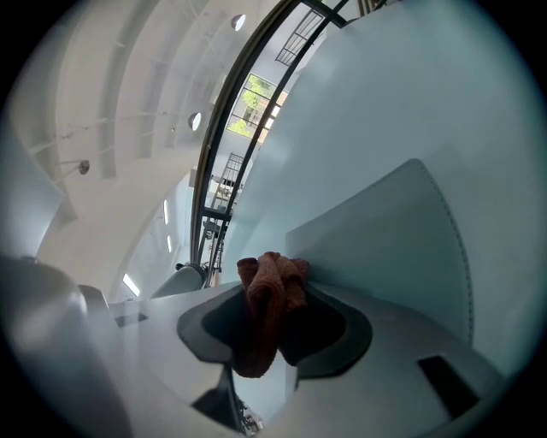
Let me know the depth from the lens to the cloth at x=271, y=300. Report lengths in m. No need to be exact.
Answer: about 0.07 m
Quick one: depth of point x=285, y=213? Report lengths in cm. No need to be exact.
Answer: about 20 cm
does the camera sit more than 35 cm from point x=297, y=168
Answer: no
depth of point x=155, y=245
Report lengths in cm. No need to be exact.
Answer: about 381 cm
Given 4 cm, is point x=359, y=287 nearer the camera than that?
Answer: no
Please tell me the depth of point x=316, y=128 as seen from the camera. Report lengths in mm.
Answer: about 178 mm
